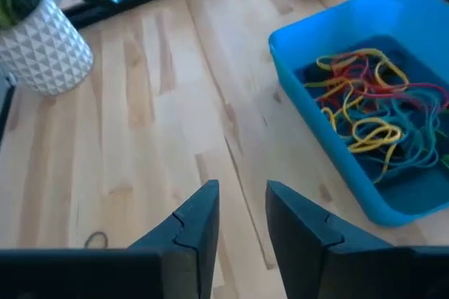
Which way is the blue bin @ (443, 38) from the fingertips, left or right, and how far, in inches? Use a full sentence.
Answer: Compared with the fingertips, the blue bin @ (443, 38) sits off to the side by 9.5 inches to the right.
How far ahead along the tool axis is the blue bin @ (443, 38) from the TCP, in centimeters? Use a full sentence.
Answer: The approach-axis offset between the TCP and the blue bin @ (443, 38) is 23.3 centimeters.
